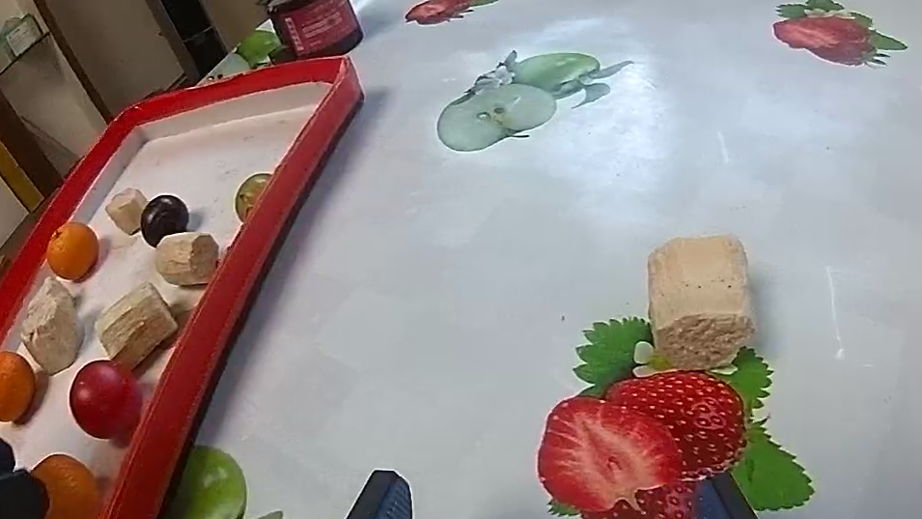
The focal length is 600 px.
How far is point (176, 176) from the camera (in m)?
0.303
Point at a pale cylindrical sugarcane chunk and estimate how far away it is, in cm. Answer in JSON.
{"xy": [696, 277], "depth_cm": 15.5}
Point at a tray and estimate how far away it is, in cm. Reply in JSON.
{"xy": [197, 142], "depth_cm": 32.3}
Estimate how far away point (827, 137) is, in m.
0.219
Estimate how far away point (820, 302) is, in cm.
17.4
